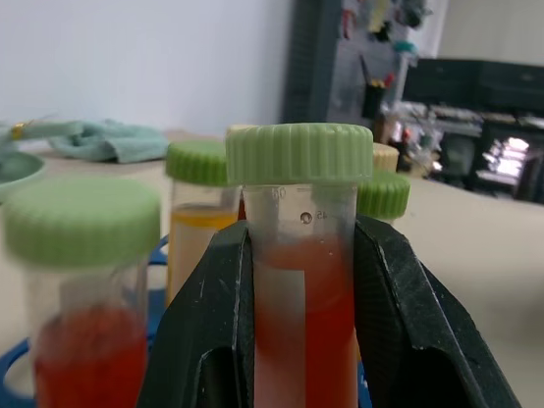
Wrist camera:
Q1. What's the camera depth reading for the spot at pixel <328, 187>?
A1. Roughly 8.1 cm.

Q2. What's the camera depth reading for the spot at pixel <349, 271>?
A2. Roughly 8.7 cm.

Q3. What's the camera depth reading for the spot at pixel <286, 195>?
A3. Roughly 8.2 cm.

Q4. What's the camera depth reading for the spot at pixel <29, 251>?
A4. Roughly 8.4 cm.

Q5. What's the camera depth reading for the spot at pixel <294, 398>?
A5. Roughly 8.7 cm.

